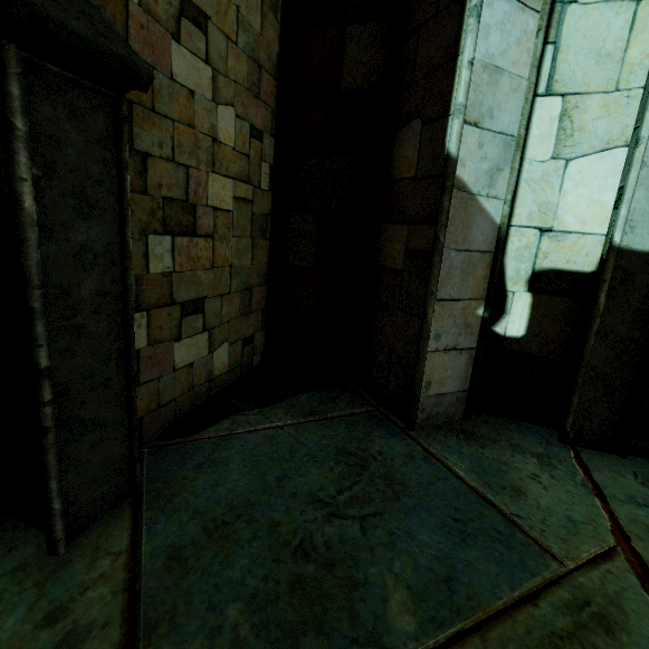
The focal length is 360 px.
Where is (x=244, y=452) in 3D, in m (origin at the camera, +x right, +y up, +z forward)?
(-0.69, -1.10, 3.09)

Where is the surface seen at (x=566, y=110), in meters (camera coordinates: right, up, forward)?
(2.32, 2.05, 3.37)

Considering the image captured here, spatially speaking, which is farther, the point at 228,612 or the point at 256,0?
the point at 256,0

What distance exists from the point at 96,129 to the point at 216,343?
2312 mm

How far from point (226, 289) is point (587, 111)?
12.9 ft

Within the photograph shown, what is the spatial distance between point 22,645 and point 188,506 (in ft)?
3.14

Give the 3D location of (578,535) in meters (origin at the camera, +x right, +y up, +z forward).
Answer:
(1.77, -1.47, 2.51)

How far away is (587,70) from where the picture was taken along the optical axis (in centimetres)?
326

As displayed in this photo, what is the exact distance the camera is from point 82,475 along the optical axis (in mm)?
2127

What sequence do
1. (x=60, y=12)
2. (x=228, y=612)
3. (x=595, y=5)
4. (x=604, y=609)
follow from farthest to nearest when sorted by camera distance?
1. (x=595, y=5)
2. (x=604, y=609)
3. (x=228, y=612)
4. (x=60, y=12)

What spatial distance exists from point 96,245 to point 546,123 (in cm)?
403

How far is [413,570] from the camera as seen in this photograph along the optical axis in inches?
84.3

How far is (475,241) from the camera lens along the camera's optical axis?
3428 millimetres

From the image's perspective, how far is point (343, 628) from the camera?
1.80 m

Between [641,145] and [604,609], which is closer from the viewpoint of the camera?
[604,609]

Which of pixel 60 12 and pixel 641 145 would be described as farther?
pixel 641 145

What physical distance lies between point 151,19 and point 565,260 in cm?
412

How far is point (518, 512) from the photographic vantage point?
2682 mm

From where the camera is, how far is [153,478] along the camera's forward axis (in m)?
2.70

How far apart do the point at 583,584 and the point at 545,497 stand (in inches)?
30.7

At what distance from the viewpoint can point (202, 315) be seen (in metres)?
3.52

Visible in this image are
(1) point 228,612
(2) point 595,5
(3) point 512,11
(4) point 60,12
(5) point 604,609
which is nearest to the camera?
(4) point 60,12

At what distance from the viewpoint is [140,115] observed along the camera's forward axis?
2.49m
